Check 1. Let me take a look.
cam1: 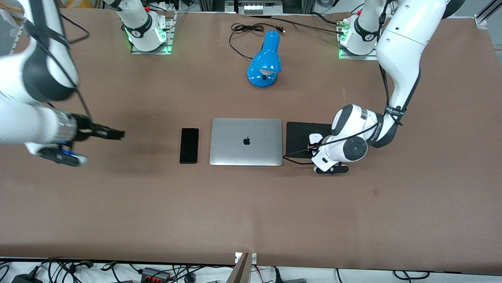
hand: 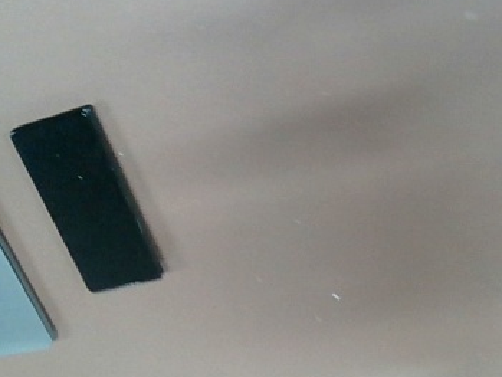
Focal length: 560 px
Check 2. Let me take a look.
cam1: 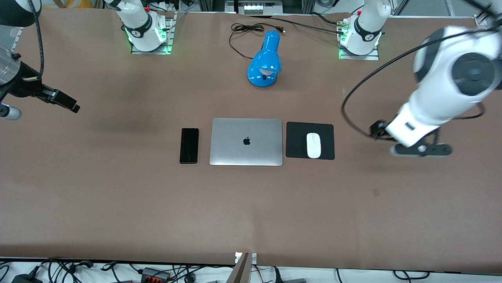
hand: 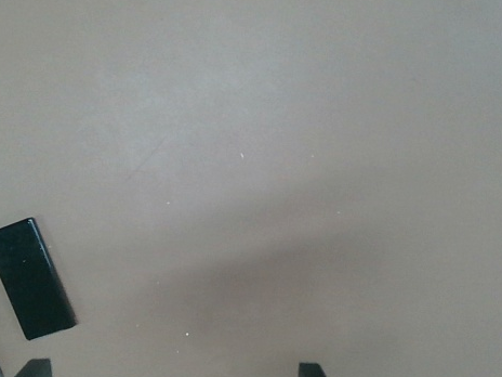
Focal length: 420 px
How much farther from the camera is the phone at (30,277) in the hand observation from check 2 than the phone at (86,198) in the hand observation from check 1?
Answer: 10.1 cm.
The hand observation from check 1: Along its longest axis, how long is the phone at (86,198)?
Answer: About 15.9 cm.
